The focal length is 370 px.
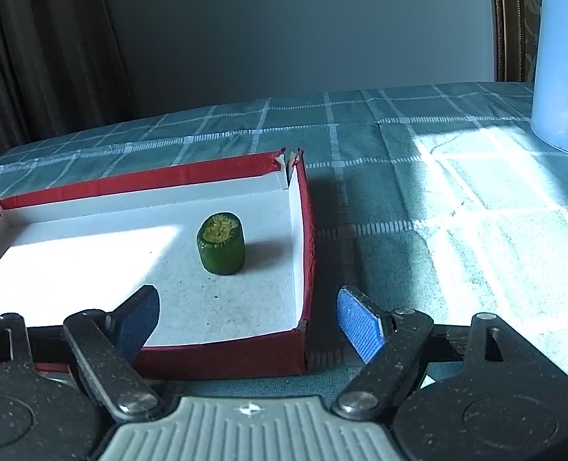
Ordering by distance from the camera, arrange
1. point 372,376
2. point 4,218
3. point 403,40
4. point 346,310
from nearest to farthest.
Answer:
point 372,376 < point 346,310 < point 4,218 < point 403,40

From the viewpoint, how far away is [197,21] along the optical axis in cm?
103.1

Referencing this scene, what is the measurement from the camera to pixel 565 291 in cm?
18.1

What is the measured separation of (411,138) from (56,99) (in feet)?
3.321

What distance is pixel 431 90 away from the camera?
52.6 cm

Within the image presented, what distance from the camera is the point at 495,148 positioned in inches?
13.44

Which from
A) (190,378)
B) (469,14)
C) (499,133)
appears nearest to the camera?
(190,378)

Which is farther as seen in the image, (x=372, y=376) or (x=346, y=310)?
(x=346, y=310)

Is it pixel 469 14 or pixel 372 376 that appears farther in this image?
pixel 469 14

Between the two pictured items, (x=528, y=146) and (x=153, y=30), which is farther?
(x=153, y=30)

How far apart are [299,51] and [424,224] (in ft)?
2.992

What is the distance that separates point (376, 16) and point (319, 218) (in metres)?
0.848

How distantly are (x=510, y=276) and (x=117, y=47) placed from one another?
137.1 cm

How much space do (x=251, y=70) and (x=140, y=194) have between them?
896 millimetres

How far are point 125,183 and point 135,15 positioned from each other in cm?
108.2

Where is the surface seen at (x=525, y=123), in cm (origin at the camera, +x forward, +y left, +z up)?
(39.5, -31.3, 12.9)

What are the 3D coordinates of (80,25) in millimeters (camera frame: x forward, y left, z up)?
(983, 673, 682)

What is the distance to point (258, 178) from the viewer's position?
318 mm

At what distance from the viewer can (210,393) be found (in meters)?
0.172

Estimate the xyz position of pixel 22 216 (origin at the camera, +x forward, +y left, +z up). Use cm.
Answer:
(32.8, 27.5, 1.1)

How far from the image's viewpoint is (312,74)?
1.040 meters

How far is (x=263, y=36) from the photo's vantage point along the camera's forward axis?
100.9 centimetres

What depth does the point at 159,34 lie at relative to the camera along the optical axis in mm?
1088
